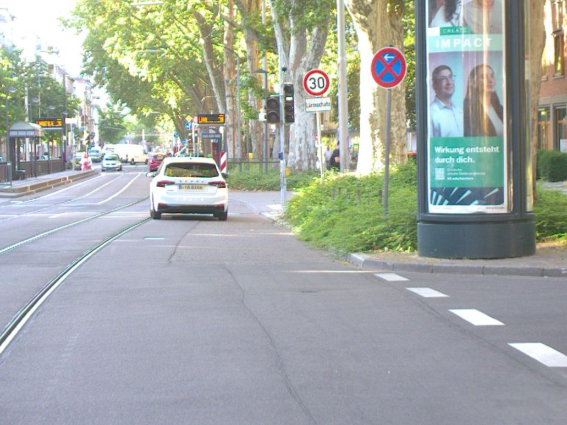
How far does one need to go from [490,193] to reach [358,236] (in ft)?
13.8

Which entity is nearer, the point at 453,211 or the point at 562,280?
the point at 562,280

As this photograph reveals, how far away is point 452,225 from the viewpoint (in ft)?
79.4

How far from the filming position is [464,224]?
79.3 feet

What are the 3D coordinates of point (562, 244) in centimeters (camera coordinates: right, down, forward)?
(378, 43, 2565)

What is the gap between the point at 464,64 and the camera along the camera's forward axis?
24.1 metres

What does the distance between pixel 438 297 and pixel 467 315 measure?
2042 mm

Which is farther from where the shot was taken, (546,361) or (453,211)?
(453,211)

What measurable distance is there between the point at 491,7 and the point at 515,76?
914 millimetres

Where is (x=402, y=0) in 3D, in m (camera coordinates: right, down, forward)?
(2.68, -4.73, 42.34)

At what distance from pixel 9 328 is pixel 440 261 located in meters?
8.89

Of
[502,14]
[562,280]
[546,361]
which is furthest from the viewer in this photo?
[502,14]

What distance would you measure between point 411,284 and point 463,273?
99.8 inches

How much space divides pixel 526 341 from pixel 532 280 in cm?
692

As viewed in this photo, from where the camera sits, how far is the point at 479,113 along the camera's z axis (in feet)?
78.8

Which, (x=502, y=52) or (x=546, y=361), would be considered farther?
(x=502, y=52)

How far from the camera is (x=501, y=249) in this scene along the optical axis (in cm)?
2402

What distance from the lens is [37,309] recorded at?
18.0 m

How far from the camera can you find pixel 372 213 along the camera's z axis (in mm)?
29500

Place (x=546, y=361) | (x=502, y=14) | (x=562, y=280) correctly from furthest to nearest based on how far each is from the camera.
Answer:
(x=502, y=14) > (x=562, y=280) > (x=546, y=361)

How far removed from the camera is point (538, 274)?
74.1 ft

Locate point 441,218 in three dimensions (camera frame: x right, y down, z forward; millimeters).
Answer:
(2035, 74, 24253)

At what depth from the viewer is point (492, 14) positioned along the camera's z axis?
23.9 meters
